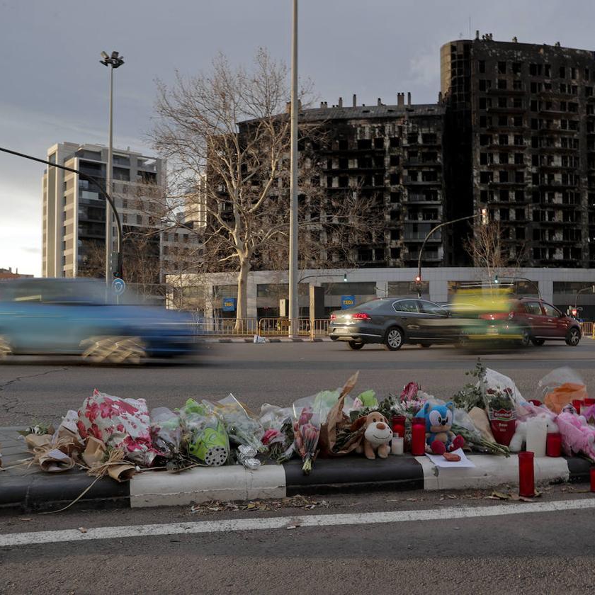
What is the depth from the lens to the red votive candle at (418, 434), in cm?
429.7
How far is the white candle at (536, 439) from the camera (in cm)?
427.3
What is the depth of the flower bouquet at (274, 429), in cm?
427.3
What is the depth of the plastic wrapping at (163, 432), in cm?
410.5
